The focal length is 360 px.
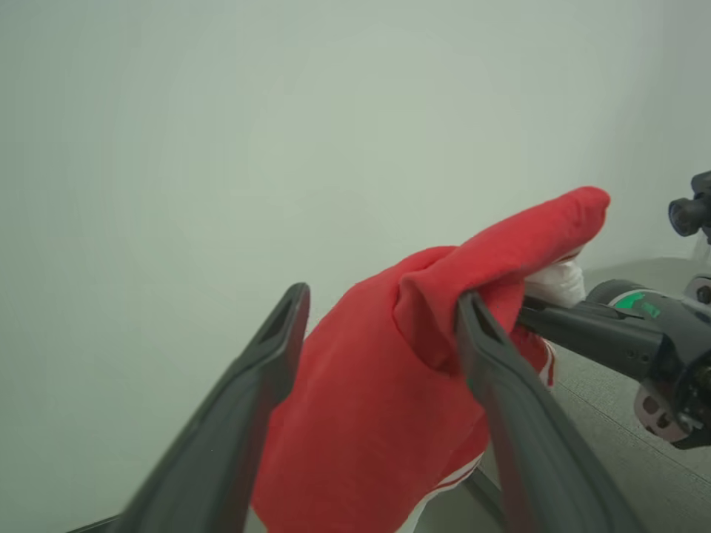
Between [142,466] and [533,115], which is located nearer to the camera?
[142,466]

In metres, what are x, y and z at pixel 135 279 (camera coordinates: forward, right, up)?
(0.461, -0.274, -0.017)

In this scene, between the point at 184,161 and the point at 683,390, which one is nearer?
the point at 683,390

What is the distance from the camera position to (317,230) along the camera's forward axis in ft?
1.836

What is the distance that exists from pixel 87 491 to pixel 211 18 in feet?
2.148

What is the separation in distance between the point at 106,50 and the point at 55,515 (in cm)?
62.0

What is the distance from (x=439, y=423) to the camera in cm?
12.6

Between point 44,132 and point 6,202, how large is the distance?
83 mm

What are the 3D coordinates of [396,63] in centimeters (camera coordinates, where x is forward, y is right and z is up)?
(52.3, 5.9, 29.2)

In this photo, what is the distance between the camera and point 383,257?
63.6cm

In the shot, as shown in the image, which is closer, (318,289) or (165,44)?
(165,44)

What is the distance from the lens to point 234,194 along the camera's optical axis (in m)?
0.485

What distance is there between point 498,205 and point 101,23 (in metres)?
0.664

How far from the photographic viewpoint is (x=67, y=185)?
0.398 meters

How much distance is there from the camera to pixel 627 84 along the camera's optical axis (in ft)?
2.564

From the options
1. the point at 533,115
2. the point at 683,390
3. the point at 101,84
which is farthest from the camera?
the point at 533,115

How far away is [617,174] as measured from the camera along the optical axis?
0.901 meters

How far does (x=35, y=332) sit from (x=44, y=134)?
0.224 meters

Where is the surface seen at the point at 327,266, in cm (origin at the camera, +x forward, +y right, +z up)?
(59.1, -4.4, -0.1)

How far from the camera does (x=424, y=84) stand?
1.824 ft

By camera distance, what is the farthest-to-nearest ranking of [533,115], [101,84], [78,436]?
[533,115] > [78,436] > [101,84]

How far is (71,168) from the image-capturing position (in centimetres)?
39.5

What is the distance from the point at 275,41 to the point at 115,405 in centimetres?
51.9
